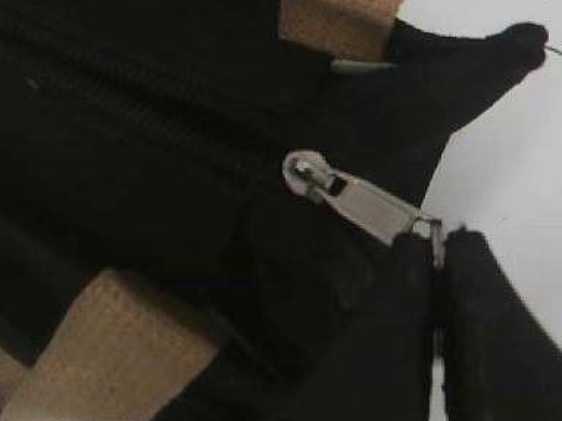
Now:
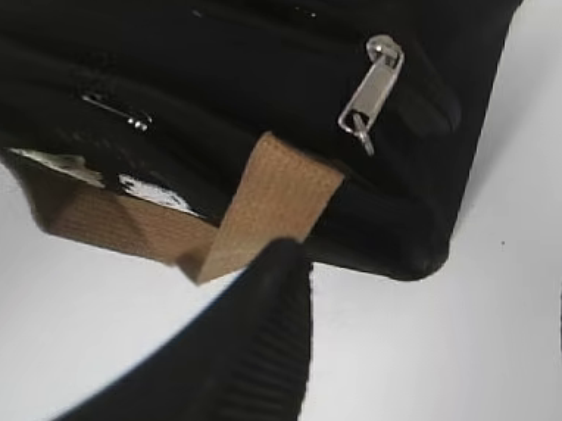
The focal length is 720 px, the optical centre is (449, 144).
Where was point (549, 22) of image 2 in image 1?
[486, 152]
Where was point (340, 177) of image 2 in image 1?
[211, 353]
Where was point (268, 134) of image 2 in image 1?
[108, 274]
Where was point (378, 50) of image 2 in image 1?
[301, 171]
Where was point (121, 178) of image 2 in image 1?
out of view
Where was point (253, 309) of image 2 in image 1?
on the gripper
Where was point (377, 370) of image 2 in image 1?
out of view
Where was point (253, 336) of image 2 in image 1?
on the gripper
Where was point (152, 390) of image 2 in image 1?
on the gripper
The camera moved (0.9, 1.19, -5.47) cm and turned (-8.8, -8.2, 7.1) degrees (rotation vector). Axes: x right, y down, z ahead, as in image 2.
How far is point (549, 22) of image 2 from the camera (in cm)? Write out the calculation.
Same point in image 1: (486, 152)
Lens distortion: small
Corrected for the turn = (486, 152) rotated by (8.8, 8.2, -7.1) degrees = (585, 29)
Shift in x = 585 - 549 = 36 px
Pixels from centre = 585 - 449 = 136 px
Depth = (focal length * move right - pixels from centre * move ahead) / shift = (720 * 0.9 - 136 * (-5.47)) / 36 = (648 - (-743.92)) / 36 = 1391.92 / 36 = 38.7 cm
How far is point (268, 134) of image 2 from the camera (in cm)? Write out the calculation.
Same point in image 1: (108, 274)
Lens distortion: small
Corrected for the turn = (108, 274) rotated by (8.8, 8.2, -7.1) degrees = (242, 190)
Shift in y = 190 - 134 = 56 px
Pixels from centre = 190 - 144 = 46 px
Depth = (focal length * move down - pixels from centre * move ahead) / shift = (720 * 1.19 - 46 * (-5.47)) / 56 = (856.8 - (-251.62)) / 56 = 1108.42 / 56 = 19.8 cm
